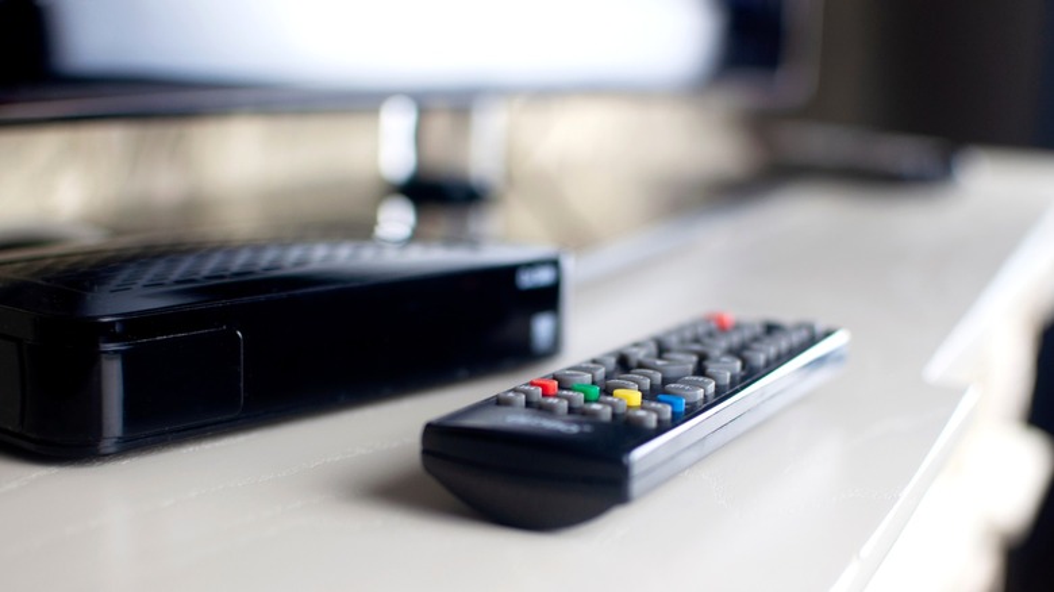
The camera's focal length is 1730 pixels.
The black remote control located at (624,419) is how far from the camera?
approx. 432 millimeters
